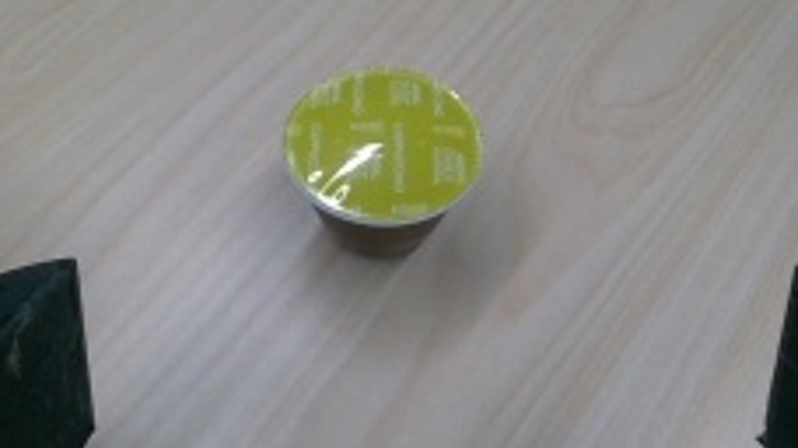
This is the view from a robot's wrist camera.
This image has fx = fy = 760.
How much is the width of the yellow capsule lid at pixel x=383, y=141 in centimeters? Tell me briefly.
Looks like 5.1cm.
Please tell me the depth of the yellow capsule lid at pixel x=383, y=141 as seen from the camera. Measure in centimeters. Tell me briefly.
Around 20.1cm.
